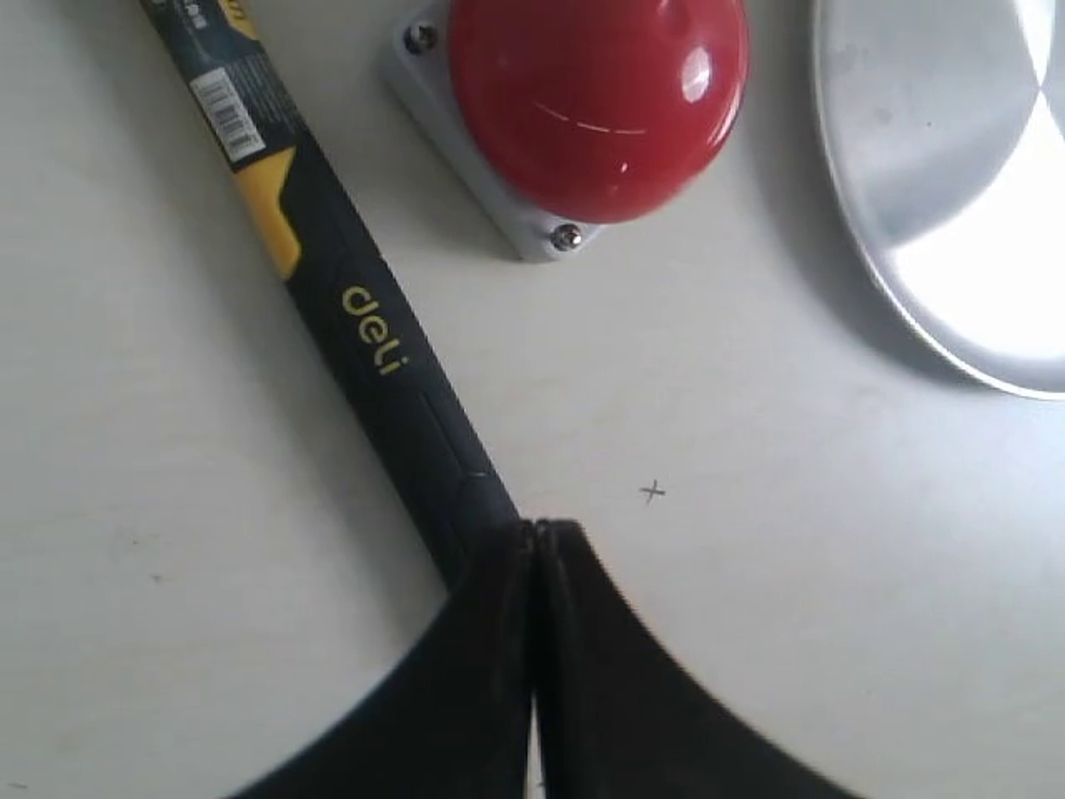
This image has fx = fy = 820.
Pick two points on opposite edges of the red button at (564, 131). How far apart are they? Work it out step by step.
Actual span ≈ 9.1 cm
Opposite edges: (423, 131), (731, 131)
Span in pixels = 731 − 423 = 308 px
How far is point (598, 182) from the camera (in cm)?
22.5
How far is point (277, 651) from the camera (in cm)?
25.2
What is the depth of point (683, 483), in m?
0.30
